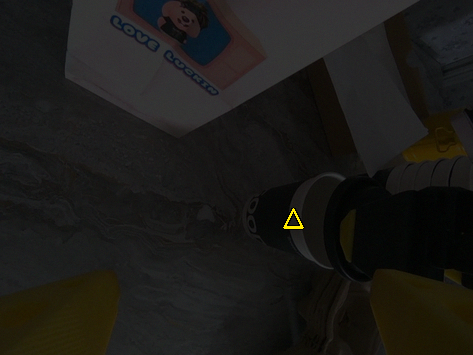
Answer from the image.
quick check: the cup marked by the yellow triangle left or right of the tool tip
right

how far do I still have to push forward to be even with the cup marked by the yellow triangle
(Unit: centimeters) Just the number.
14.7

